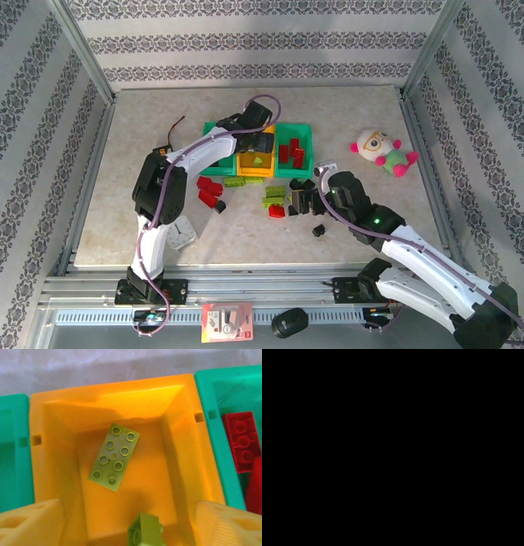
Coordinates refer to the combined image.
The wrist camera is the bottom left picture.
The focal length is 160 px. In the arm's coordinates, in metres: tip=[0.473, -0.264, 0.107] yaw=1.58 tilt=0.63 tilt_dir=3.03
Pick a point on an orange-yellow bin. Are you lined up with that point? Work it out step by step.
Orange-yellow bin: pixel (57, 472)
Where the gripper would land if it went straight down: (122, 493)
Offset right in the image ≈ -0.050 m
Offset up in the image ≈ 0.020 m
Image right, in the arm's axes = (cos(yaw), sin(yaw)) = (cos(1.58), sin(1.58)) = (-0.009, 1.000)
Image up, in the arm's axes = (-sin(yaw), cos(yaw)) = (-1.000, -0.009)
Move = offset right × image right + offset up × image up = -0.050 × (-0.009, 1.000) + 0.020 × (-1.000, -0.009) = (-0.020, -0.050) m
New position = tip + move = (0.473, -0.264) + (-0.020, -0.050) = (0.453, -0.314) m
Length of the move = √((-0.020)² + (-0.050)²) = 0.054 m
Lined up (within 0.02 m)? 0.054 ≥ 0.02, so no
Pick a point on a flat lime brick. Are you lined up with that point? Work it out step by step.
Flat lime brick: pixel (114, 456)
Where the gripper would land if it went straight down: (122, 493)
Offset right in the image ≈ -0.009 m
Offset up in the image ≈ 0.037 m
Image right, in the arm's axes = (cos(yaw), sin(yaw)) = (cos(1.58), sin(1.58)) = (-0.009, 1.000)
Image up, in the arm's axes = (-sin(yaw), cos(yaw)) = (-1.000, -0.009)
Move = offset right × image right + offset up × image up = -0.009 × (-0.009, 1.000) + 0.037 × (-1.000, -0.009) = (-0.037, -0.009) m
New position = tip + move = (0.473, -0.264) + (-0.037, -0.009) = (0.436, -0.273) m
Length of the move = √((-0.037)² + (-0.009)²) = 0.038 m
Lined up (within 0.02 m)? 0.038 ≥ 0.02, so no
